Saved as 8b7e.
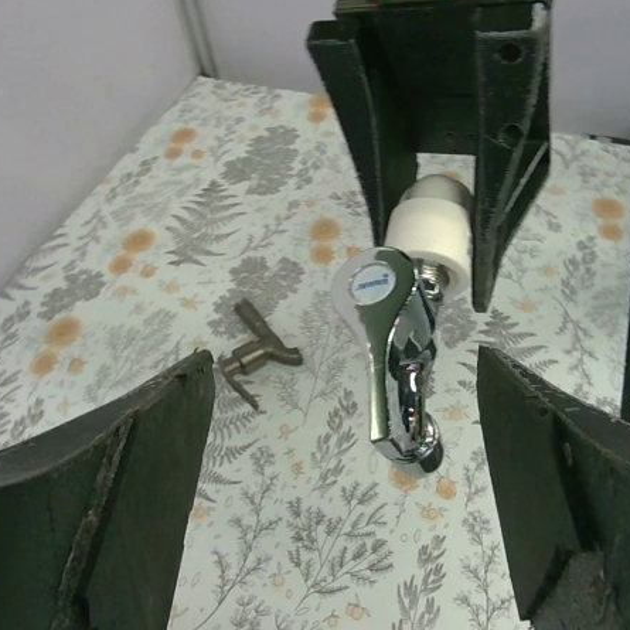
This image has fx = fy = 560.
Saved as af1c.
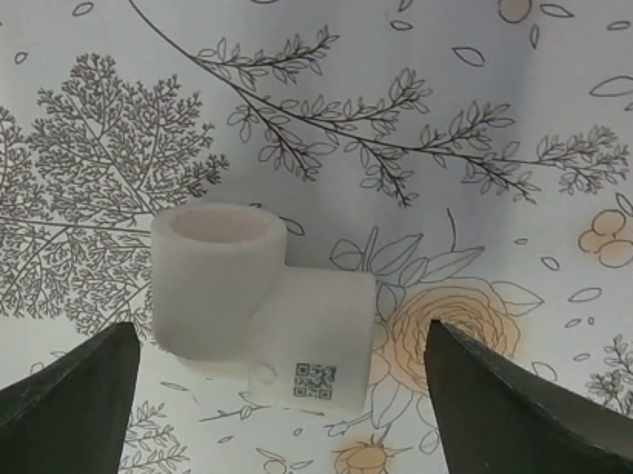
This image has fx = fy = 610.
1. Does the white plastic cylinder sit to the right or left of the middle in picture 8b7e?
Right.
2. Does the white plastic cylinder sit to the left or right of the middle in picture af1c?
Left.
